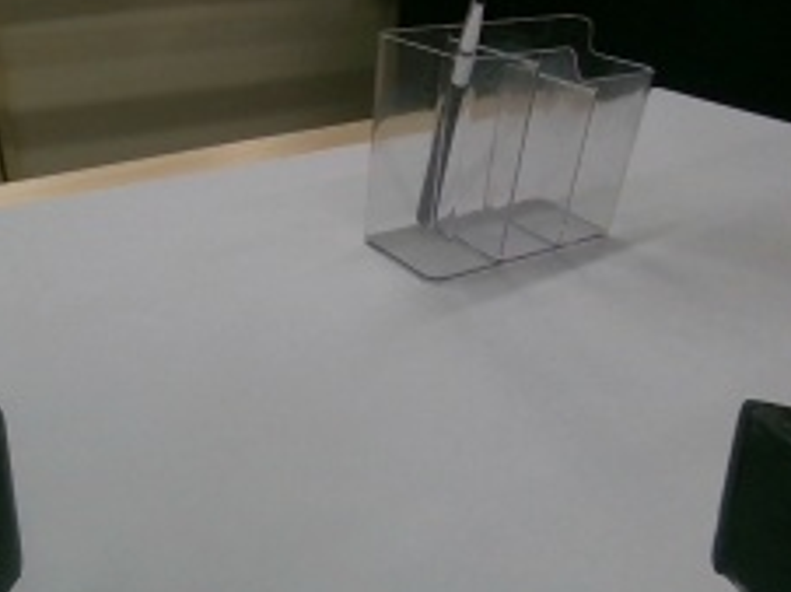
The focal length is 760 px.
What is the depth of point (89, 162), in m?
1.548
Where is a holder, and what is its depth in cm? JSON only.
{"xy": [498, 148], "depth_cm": 33.1}
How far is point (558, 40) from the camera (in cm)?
38.5
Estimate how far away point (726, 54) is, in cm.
107.6
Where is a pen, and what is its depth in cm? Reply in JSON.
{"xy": [446, 113], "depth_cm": 31.5}
